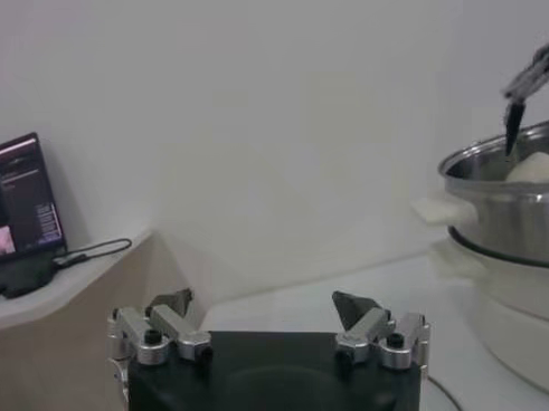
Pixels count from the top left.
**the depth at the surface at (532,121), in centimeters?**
About 69.2 centimeters.

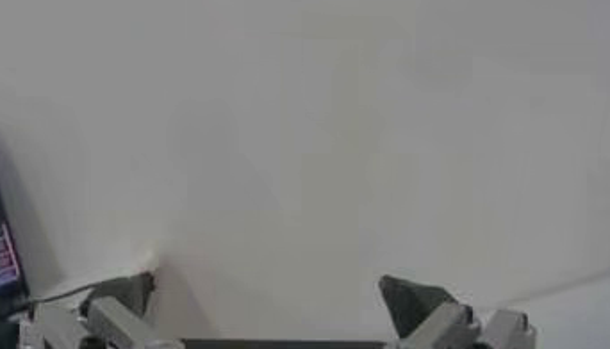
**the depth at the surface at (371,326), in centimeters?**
About 77.0 centimeters.

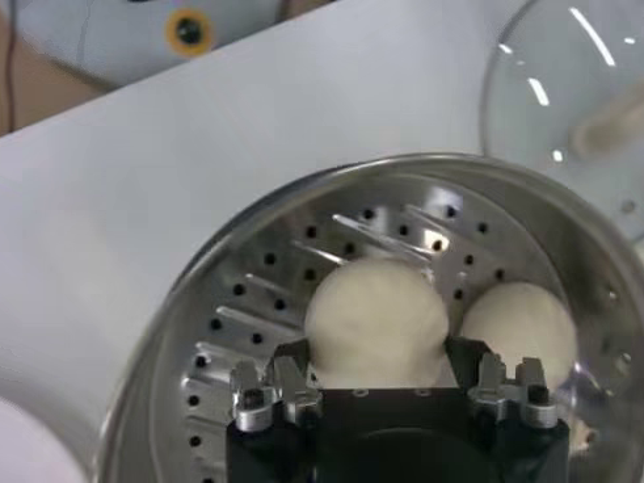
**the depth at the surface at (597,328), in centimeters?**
About 26.2 centimeters.

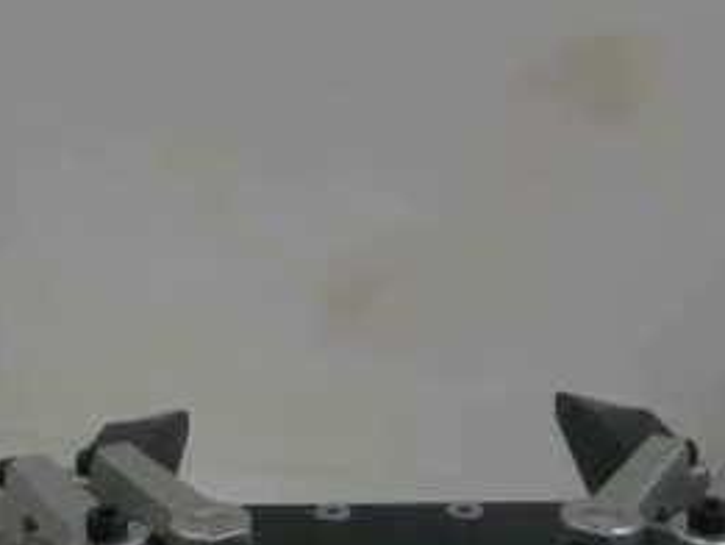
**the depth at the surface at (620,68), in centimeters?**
About 67.7 centimeters.

